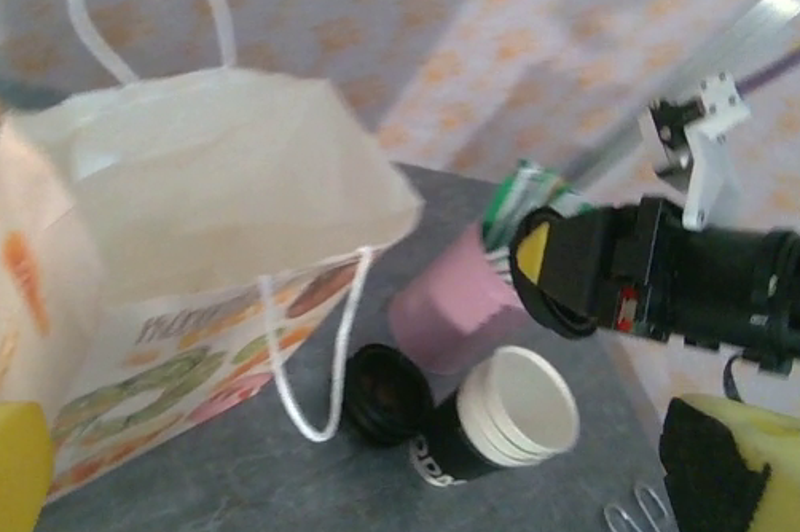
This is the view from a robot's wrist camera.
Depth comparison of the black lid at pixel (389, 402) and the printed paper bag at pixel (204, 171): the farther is the black lid.
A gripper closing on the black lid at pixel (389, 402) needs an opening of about 8.8cm.
